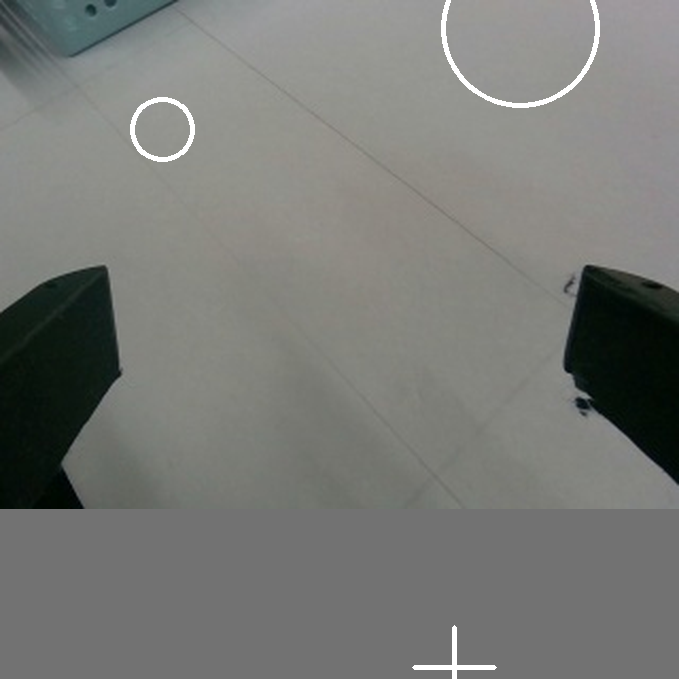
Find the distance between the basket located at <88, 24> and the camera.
11.4 inches
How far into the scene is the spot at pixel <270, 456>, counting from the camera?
7.0 inches
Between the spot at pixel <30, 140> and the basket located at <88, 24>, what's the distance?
3.6 inches
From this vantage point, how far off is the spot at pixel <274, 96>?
10.9 inches
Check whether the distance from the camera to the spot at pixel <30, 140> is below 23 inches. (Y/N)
Y
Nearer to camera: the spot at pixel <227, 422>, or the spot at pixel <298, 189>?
the spot at pixel <227, 422>
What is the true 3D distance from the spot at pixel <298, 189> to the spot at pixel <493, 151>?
4.1 inches
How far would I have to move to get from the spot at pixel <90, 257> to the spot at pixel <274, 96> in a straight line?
5.6 inches
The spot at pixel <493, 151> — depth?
9.9 inches
